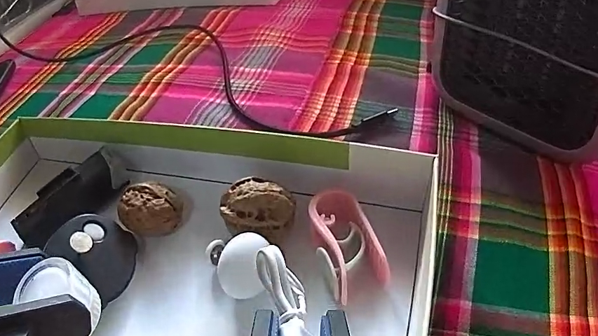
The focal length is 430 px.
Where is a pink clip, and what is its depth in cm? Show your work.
Location: (345, 236)
Endpoints: (318, 254), (374, 232)
Size in the image = sqrt((374 - 318)**2 + (254 - 232)**2) = 60 px
Real size ~ 2.4 cm
Distance = focal length * real size / size in the image = 430 * 2.4 / 60 = 17.2 cm
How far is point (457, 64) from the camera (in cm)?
21.2
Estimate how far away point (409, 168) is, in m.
0.176
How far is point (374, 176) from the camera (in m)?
0.185
